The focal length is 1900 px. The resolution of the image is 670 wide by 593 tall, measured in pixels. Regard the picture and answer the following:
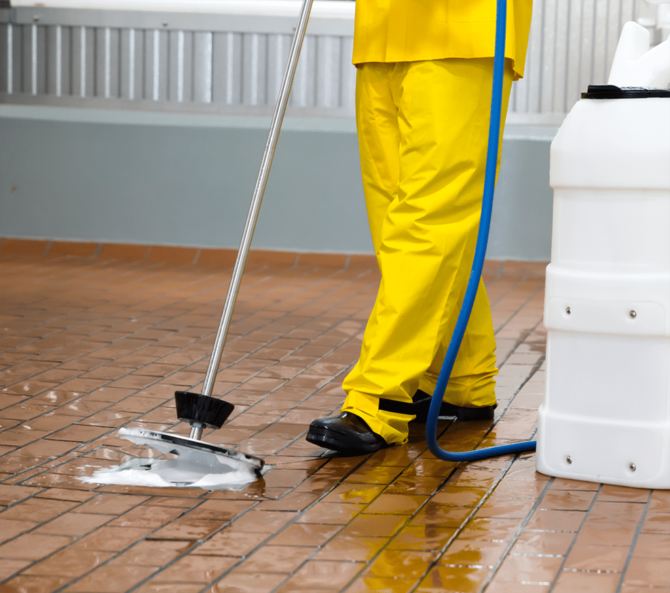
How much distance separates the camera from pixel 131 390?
16.8 feet

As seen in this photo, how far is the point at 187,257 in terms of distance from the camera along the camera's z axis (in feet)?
32.6

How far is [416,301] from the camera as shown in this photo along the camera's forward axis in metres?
4.09

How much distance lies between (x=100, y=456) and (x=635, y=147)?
1304 mm

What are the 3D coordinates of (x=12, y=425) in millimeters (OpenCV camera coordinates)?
(-750, 300, 4417)

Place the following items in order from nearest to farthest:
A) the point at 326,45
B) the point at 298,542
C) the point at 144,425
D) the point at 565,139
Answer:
the point at 298,542, the point at 565,139, the point at 144,425, the point at 326,45

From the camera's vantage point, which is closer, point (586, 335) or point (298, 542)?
point (298, 542)

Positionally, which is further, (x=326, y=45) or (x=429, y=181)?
(x=326, y=45)

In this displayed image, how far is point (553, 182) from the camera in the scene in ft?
12.3

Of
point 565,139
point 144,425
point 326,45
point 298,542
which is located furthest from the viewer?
point 326,45

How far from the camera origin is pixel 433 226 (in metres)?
4.06

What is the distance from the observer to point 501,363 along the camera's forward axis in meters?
5.96

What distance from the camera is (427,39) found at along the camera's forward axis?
13.4ft

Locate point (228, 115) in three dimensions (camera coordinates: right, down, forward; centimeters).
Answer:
(-56, -95, 992)

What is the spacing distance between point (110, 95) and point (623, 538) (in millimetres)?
7242

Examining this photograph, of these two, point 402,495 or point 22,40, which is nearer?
point 402,495

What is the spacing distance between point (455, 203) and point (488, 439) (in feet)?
2.01

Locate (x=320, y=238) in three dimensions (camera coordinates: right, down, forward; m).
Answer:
(-0.08, -0.30, 9.89)

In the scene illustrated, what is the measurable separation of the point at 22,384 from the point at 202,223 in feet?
16.1

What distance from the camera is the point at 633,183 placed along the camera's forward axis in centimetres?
357

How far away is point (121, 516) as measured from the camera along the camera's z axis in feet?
10.9

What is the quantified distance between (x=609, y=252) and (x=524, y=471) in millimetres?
521

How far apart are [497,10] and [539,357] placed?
8.28 feet
